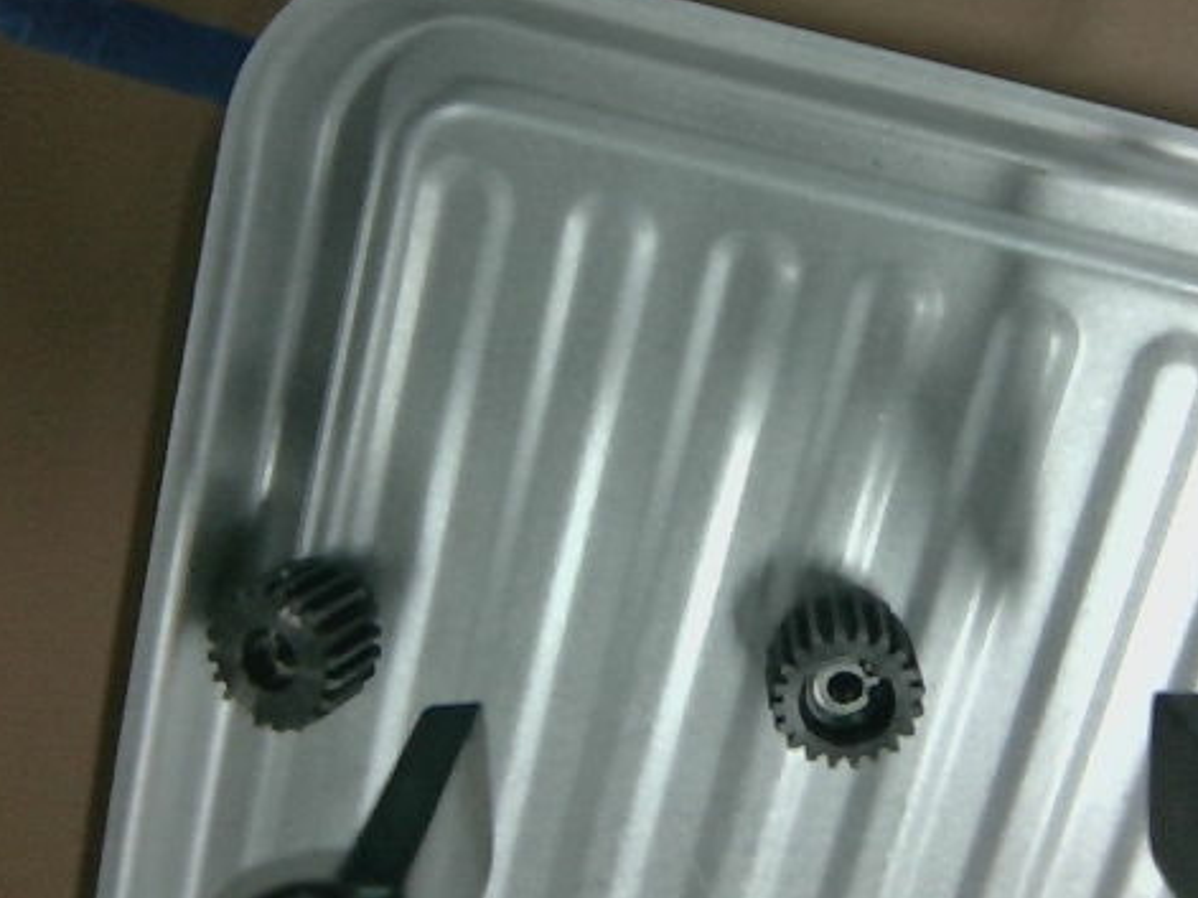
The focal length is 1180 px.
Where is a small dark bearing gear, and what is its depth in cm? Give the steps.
Location: (293, 637)
Endpoints: (263, 578), (332, 708)
Size in pixels = sqrt((332 - 263)^2 + (708 - 578)^2) = 147 px
True size ≈ 2.0 cm
Distance from the camera = focal length * true size / size in pixels = 1180 * 2.0 / 147 = 16.1 cm
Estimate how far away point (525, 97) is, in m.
0.160
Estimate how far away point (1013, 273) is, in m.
0.163
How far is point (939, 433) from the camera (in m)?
0.168
